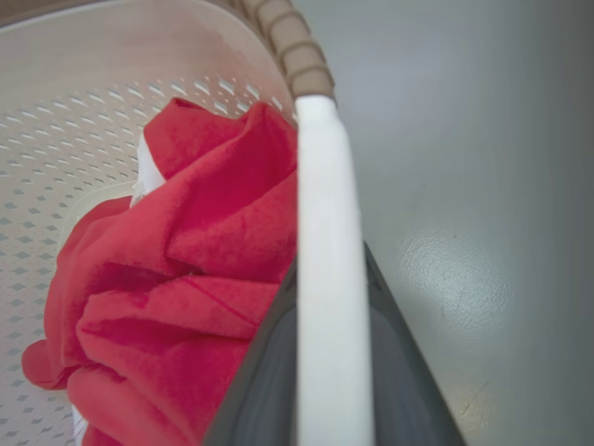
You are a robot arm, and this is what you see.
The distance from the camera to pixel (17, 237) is 24 centimeters.
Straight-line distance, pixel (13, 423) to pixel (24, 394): 2 centimeters.
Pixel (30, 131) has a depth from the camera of 21 centimeters.
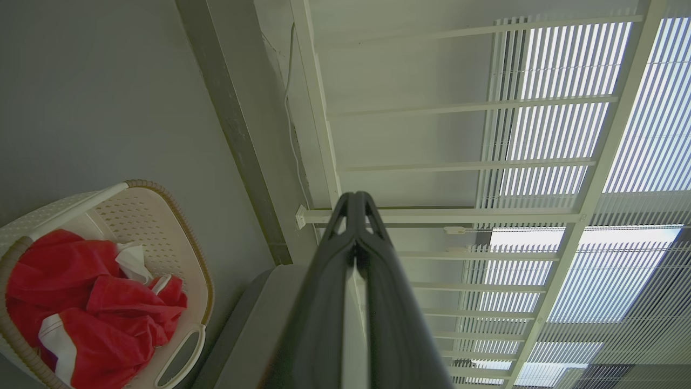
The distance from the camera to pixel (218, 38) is 59 centimeters.
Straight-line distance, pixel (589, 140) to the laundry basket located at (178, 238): 106 centimeters.
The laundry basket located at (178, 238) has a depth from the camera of 42 centimeters.
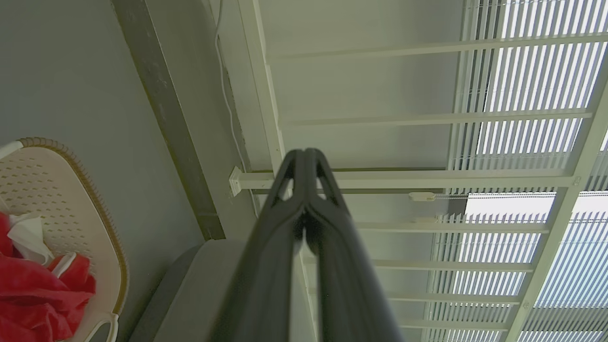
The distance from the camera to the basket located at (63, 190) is 40 centimeters.
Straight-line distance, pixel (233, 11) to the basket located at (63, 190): 71 centimeters.
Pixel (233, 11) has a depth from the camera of 90 centimeters.
